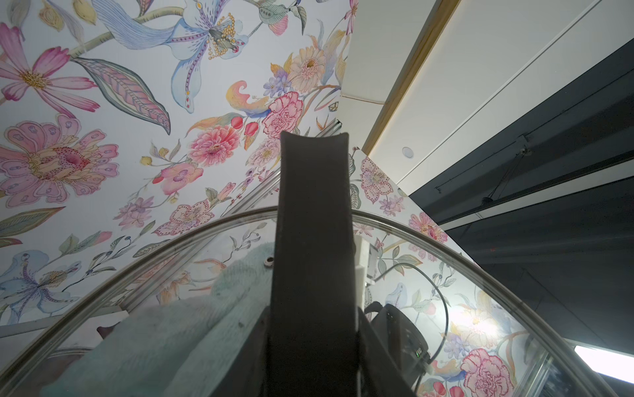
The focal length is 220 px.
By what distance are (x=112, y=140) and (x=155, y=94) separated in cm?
9.4

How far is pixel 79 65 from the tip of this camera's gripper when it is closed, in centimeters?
36.9

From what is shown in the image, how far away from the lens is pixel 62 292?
0.491 meters

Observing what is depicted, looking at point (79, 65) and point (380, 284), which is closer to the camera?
point (79, 65)

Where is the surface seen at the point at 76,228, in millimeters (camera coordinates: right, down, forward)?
(-435, 60, 406)

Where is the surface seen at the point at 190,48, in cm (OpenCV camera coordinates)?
(-18.6, -20.4, 33.2)

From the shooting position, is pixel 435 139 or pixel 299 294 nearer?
pixel 299 294

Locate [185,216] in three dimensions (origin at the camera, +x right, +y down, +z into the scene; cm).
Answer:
(-36.4, 6.1, 63.1)

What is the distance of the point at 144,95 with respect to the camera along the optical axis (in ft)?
1.088

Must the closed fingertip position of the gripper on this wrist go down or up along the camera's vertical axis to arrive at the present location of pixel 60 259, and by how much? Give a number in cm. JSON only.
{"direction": "down", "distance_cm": 6.8}

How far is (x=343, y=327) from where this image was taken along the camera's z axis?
76mm

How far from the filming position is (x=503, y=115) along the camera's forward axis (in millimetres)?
1546

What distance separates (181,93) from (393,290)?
805 millimetres

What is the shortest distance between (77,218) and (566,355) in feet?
2.023

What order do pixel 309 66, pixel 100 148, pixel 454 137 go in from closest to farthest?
pixel 100 148 → pixel 309 66 → pixel 454 137

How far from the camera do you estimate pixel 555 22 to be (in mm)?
1072

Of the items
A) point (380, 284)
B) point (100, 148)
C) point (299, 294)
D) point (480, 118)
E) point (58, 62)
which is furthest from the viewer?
point (480, 118)

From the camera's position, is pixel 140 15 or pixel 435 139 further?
pixel 435 139

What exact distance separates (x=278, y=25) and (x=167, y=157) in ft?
1.060

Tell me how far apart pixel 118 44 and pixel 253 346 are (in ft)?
1.194

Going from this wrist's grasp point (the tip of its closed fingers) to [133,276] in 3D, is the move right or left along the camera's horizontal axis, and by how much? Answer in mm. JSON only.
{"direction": "left", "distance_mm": 124}

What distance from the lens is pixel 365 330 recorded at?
78 millimetres

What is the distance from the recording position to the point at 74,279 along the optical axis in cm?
49.0

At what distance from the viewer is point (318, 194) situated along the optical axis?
0.094 m

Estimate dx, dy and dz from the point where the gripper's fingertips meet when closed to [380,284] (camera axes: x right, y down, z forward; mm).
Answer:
(236, 251, 695)

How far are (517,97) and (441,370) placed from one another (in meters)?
1.576

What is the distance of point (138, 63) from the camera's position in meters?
0.297
